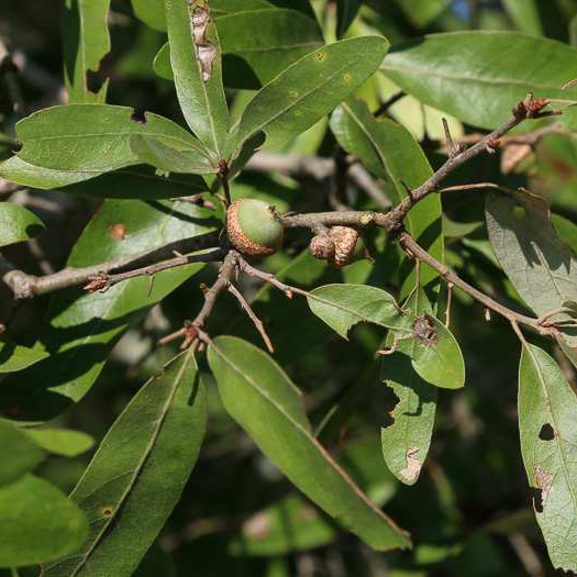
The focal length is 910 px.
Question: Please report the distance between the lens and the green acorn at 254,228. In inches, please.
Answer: 8.1 in.

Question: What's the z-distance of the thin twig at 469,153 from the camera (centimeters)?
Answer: 19.1 cm.

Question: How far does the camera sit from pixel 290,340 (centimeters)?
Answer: 26.0 cm.

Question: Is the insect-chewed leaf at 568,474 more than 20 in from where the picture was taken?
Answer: Nope.

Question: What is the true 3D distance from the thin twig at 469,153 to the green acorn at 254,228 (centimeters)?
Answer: 5.1 cm.

